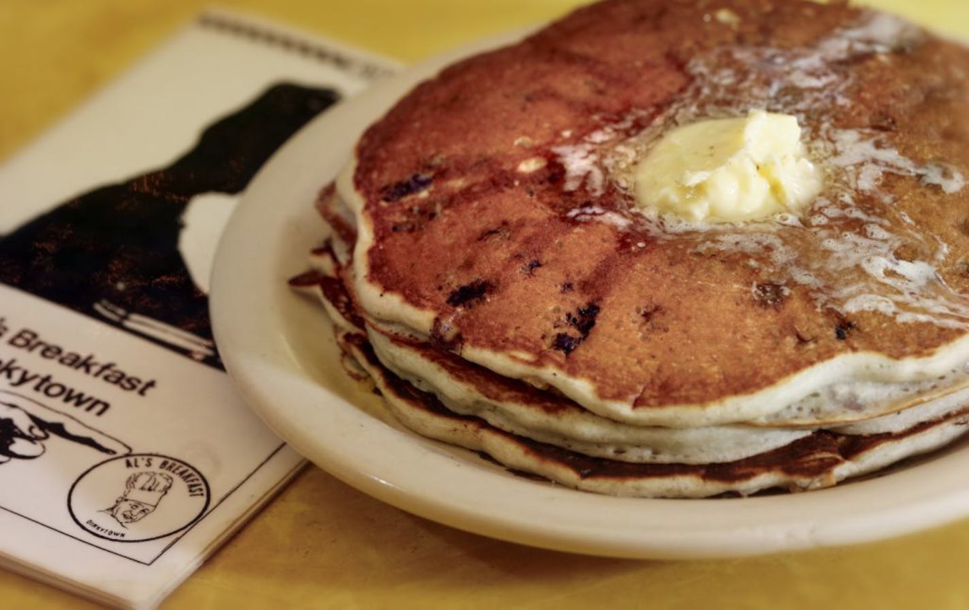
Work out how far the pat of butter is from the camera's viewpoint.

~436 mm

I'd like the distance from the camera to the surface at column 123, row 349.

~496 mm

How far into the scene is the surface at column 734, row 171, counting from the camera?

~437 mm

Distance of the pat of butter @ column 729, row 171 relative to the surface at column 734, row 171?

~1 mm

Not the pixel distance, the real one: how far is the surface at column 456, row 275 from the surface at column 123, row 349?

~116 mm

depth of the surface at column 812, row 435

~412 mm

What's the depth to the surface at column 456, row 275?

~433 mm

